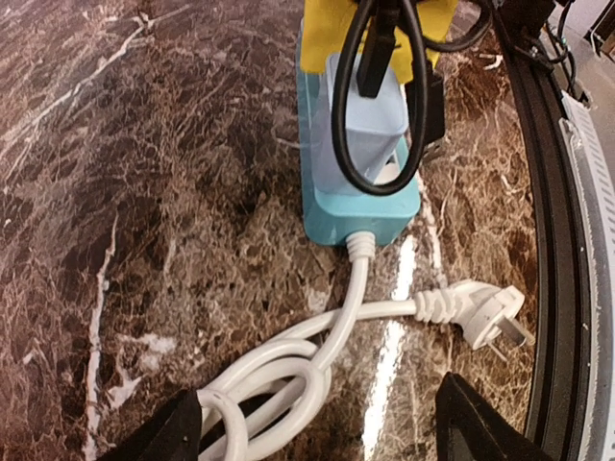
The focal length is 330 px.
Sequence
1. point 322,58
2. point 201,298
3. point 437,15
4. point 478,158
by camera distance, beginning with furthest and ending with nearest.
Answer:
point 478,158
point 201,298
point 322,58
point 437,15

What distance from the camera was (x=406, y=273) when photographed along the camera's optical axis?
0.16 metres

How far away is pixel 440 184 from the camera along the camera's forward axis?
0.608 ft

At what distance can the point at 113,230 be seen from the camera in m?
0.15

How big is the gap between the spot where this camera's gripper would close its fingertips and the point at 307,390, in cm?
1.9

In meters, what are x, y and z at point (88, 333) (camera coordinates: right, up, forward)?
(-0.098, -0.047, 0.127)

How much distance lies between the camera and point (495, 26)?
0.31 metres

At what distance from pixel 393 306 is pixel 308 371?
51 mm

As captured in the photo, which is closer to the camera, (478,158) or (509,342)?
(509,342)

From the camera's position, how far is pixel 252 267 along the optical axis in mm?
151

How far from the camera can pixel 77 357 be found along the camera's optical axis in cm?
12.1

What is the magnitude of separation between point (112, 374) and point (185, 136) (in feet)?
0.43

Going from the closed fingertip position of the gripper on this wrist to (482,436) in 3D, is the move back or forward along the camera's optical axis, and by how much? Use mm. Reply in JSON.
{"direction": "back", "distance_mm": 33}

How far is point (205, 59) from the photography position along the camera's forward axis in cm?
20.8

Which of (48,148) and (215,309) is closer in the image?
(215,309)

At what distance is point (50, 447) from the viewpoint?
10.0 centimetres

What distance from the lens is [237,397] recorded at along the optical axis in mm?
115

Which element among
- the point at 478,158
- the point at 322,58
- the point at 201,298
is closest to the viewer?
the point at 322,58

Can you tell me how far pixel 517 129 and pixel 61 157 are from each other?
335 mm

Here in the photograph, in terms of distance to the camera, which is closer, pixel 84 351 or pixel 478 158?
pixel 84 351

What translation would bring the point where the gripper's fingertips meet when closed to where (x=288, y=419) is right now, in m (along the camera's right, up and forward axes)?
(-0.006, -0.012, 0.012)

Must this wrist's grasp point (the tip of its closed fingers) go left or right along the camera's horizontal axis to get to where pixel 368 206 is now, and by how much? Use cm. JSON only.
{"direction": "right", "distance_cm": 2.6}

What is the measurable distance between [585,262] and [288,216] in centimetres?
21.9

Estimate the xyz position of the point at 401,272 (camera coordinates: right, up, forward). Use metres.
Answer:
(0.051, -0.020, 0.159)

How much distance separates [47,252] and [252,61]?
180 mm

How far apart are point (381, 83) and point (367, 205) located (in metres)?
0.05

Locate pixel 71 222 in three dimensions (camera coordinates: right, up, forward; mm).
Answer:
(-122, 5, 147)
